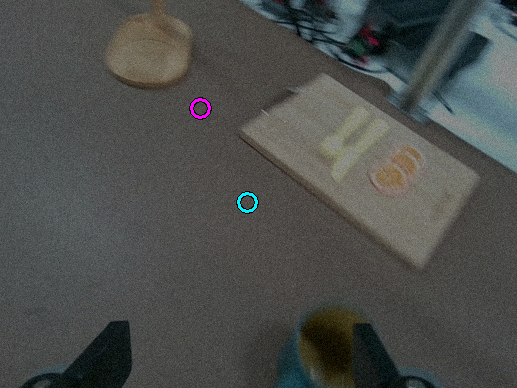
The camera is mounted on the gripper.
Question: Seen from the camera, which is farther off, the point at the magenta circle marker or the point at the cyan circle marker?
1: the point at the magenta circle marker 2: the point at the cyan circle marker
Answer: 1

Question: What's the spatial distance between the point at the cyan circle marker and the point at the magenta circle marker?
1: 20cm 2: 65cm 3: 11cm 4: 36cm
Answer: 1

